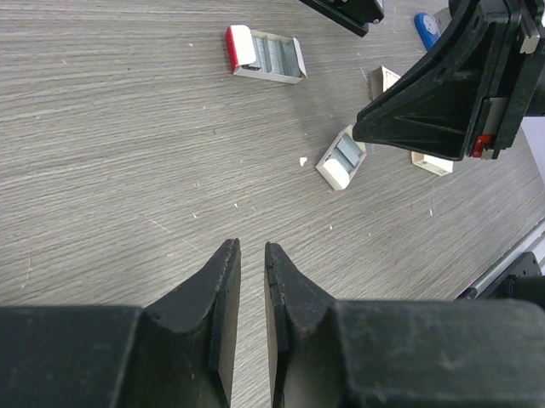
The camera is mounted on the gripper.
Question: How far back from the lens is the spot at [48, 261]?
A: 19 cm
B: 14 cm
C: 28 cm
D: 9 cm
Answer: A

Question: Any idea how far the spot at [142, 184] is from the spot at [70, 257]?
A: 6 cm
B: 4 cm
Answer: A

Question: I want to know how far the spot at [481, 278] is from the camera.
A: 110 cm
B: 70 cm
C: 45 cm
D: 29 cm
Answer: C

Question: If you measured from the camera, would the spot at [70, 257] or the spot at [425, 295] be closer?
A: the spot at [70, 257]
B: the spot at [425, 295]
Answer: A

